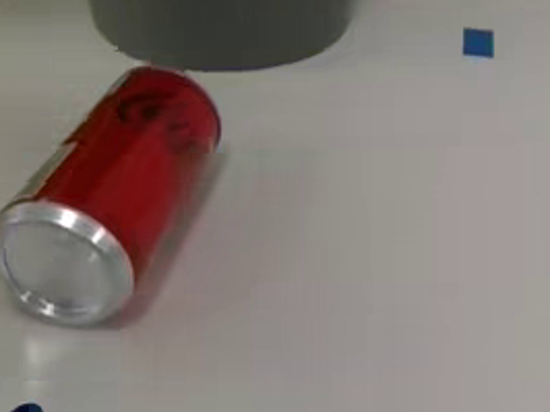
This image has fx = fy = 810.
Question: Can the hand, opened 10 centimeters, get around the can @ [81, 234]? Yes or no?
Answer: yes

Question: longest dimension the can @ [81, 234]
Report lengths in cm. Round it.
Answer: 11

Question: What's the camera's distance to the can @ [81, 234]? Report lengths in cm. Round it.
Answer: 26

